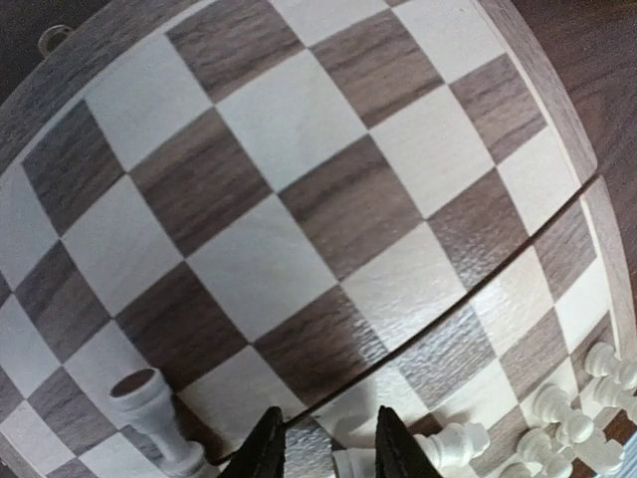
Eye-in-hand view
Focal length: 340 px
Q: Should the end effector go left or right so it's aligned with the pawn @ column 551, row 407?
A: left B: right
A: B
Q: How far forward is the pawn @ column 551, row 407, measured from the fingertips along where the gripper points?
A: 0.6 centimeters
